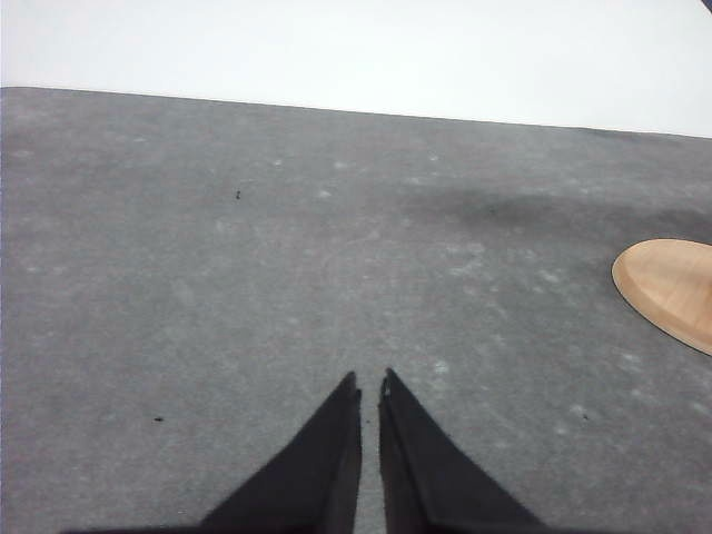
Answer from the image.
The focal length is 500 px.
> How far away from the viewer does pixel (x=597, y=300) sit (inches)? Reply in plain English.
Relative to the camera, pixel (x=597, y=300) sits at a depth of 14.6 in.
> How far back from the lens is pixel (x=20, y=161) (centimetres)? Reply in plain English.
The range from the camera to pixel (x=20, y=161) is 46.5 cm.
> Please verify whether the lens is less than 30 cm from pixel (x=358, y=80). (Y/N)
N.
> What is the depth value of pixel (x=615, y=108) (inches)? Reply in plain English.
From where the picture was taken, pixel (x=615, y=108) is about 29.2 in away.
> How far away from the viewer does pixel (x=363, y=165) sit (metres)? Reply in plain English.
Pixel (x=363, y=165) appears at a camera distance of 0.546 m.
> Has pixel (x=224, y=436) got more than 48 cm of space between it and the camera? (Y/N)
N.
